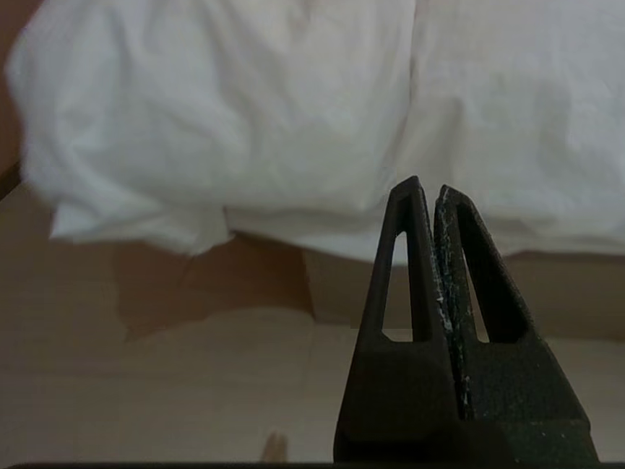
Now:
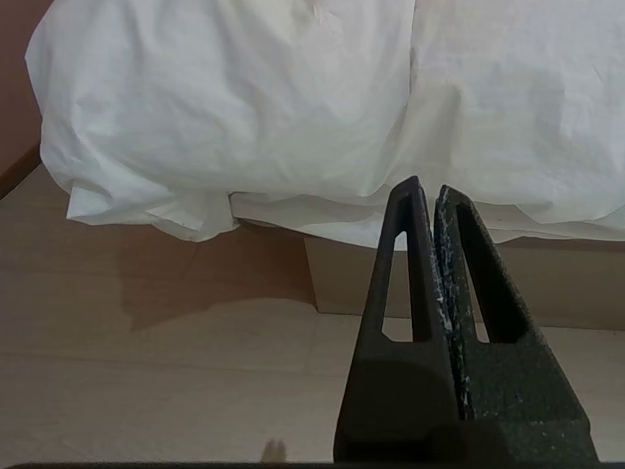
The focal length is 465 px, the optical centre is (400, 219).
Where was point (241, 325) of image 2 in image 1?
[238, 336]
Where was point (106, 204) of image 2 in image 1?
[93, 220]
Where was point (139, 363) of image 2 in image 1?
[132, 376]
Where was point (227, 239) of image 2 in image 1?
[222, 252]
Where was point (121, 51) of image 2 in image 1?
[108, 62]
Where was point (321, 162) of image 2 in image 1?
[317, 176]
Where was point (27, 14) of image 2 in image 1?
[21, 18]
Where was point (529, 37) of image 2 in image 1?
[534, 46]
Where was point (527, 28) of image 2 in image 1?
[532, 37]
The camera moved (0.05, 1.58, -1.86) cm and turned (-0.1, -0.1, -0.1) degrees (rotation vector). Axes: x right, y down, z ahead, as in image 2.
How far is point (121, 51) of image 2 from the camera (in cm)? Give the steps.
In image 1: (108, 62)
Lens distortion: small
Without the rotation = (108, 62) rotated by (0.1, 0.1, 0.1) degrees = (109, 61)
Shift in x = 109 - 121 = -12 px
Pixels from centre = 109 - 400 = -291 px
Depth = (focal length × move right - pixels from centre × move ahead) / shift = (465 × 0.05 - (-291) × (-1.86)) / (-12) = (23.25 - 541.26) / (-12) = -518.01 / (-12) = 43.2 cm
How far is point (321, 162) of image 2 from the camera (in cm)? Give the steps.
In image 1: (317, 176)
Lens distortion: small
Without the rotation = (317, 176) rotated by (0.1, 0.1, 0.1) degrees = (318, 175)
Shift in y = 175 - 162 = 13 px
Pixels from centre = 175 - 219 = -44 px
Depth = (focal length × move down - pixels from centre × move ahead) / shift = (465 × 1.58 - (-44) × (-1.86)) / 13 = (734.7 - 81.84) / 13 = 652.86 / 13 = 50.2 cm
